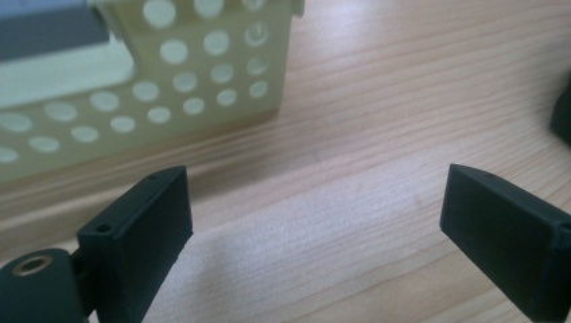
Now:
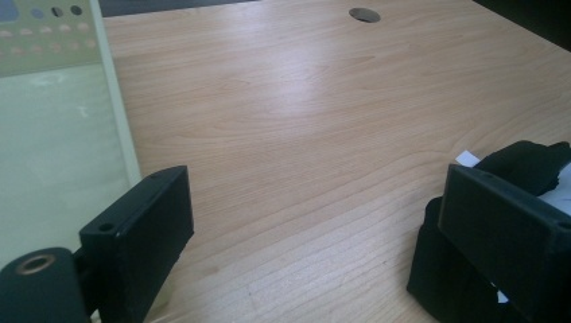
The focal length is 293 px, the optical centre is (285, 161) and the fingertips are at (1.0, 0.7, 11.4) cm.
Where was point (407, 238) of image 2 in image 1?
[545, 83]
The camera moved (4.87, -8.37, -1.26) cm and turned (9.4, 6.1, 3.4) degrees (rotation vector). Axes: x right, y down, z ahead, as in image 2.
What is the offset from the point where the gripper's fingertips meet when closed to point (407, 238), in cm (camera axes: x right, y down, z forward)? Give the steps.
Same point in image 1: (545, 83)
Lens distortion: small
With the camera's turn undone = (545, 83) rotated by (-9.4, -6.1, -3.4) degrees = (484, 124)
Parallax in y = 124 - 238 = -114 px
Pixels from centre = 124 - 161 = -37 px
Depth = (focal length * move down - pixels from centre * move ahead) / parallax = (293 * (-8.37) - (-37) * (-1.26)) / (-114) = (-2452.41 - 46.62) / (-114) = -2499.03 / (-114) = 21.9 cm
Right of the camera = (x - centre x) * depth / focal length = (407 - 285) * 21.9 / 293 = 9.1 cm
Down from the camera = (y - centre y) * depth / focal length = (238 - 161) * 21.9 / 293 = 5.8 cm
Offset = (right, down, depth) - fingertips = (9.1, 5.8, 21.9) - (1.0, 0.7, 11.4) = (8.1, 5.1, 10.5) cm
Between the fingers? no
